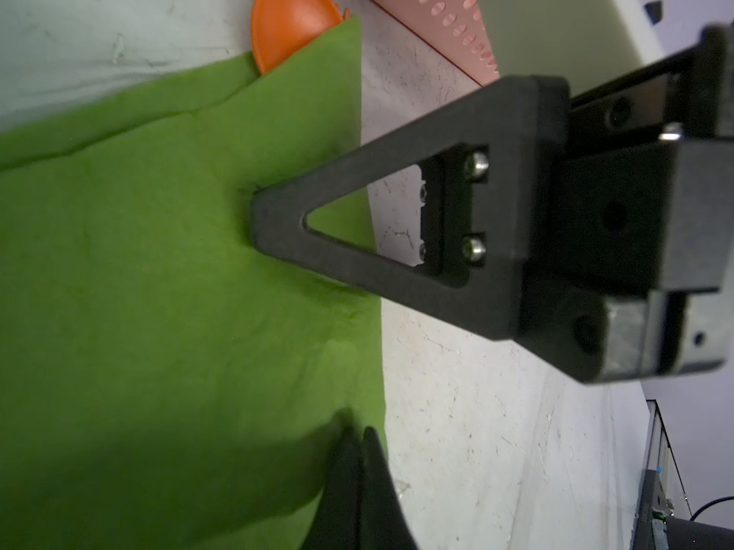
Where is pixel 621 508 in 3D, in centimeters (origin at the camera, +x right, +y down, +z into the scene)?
(23.8, 20.5, 29.7)

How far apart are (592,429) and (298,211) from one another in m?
0.342

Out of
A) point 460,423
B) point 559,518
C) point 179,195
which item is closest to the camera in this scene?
point 179,195

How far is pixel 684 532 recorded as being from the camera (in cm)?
31.5

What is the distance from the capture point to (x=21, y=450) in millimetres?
58

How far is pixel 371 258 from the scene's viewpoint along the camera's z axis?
89 mm

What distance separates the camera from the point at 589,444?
0.277 m

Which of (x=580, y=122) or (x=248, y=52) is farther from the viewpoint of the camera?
(x=248, y=52)

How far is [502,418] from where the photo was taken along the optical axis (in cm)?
18.4

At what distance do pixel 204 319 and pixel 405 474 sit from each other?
0.095 meters

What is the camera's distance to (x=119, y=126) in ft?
0.258

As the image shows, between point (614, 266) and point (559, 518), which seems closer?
point (614, 266)

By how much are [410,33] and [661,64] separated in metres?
0.199

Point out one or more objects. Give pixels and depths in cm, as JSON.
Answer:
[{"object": "olive-green paper napkin", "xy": [119, 285], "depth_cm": 7.1}]

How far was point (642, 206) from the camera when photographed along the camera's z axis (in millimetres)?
61

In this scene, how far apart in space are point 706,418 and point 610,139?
0.742 m

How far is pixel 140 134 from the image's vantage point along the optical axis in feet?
0.259

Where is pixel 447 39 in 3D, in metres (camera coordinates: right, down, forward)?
(0.061, -0.166, 0.233)
